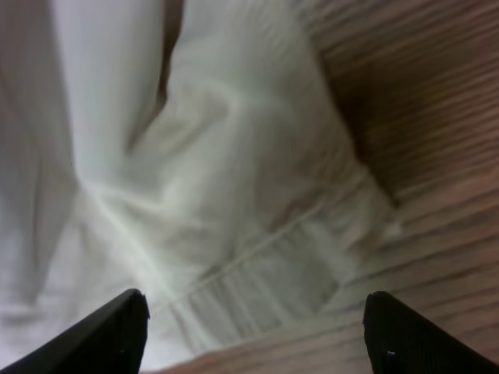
How far should the hand move laterally to line up with the cloth near x=191, y=195 (centimetres)?
Left: 2.4 centimeters.

by how far is the cloth near x=191, y=195 above or below the gripper axis in the wrist cam image
(Unit: centimetres)
Up: 1.3 centimeters.

The cloth near x=191, y=195: still ahead of the fingertips after they advance 6.2 centimeters in the direction they face?
No.

